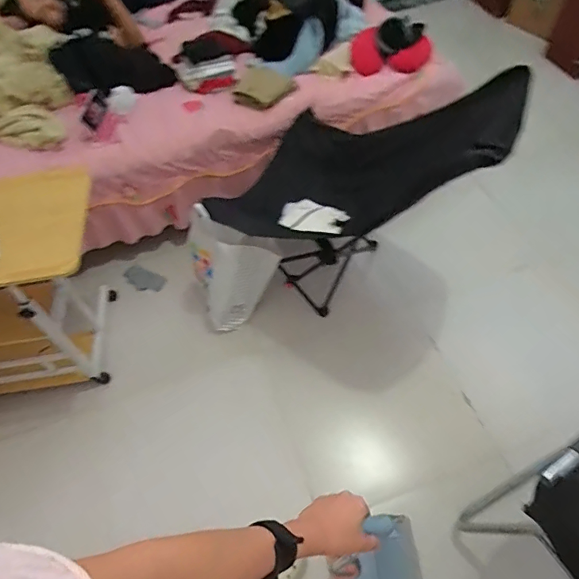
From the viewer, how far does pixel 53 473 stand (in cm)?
163.0

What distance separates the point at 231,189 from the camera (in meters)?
1.854

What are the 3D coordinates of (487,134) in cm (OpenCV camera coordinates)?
(48.4, -38.0, 109.7)

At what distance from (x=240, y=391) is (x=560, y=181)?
155.3 cm

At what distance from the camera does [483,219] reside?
5.467 feet

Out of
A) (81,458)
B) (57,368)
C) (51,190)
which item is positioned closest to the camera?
(51,190)

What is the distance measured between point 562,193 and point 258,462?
163.5cm

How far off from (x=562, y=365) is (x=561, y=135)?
39.34 inches

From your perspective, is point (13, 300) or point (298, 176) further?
point (298, 176)

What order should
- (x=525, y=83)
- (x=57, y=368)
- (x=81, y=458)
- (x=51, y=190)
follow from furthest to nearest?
1. (x=81, y=458)
2. (x=57, y=368)
3. (x=51, y=190)
4. (x=525, y=83)

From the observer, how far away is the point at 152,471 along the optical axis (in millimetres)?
1689

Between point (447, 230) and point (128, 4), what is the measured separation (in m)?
1.755

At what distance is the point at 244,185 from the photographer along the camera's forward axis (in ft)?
6.090

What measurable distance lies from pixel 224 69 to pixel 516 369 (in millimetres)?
1530

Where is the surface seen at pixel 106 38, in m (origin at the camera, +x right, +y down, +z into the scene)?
(-0.734, -1.006, 1.799)

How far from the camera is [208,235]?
4.779 ft

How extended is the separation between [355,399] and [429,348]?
33.5 centimetres

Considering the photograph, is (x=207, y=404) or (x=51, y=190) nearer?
(x=51, y=190)

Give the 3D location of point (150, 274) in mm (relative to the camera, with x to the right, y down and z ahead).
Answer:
(-567, -62, 1831)

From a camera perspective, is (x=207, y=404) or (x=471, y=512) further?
(x=207, y=404)

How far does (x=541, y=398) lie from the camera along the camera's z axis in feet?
4.643

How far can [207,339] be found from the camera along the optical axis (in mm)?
1768

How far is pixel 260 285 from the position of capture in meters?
1.620
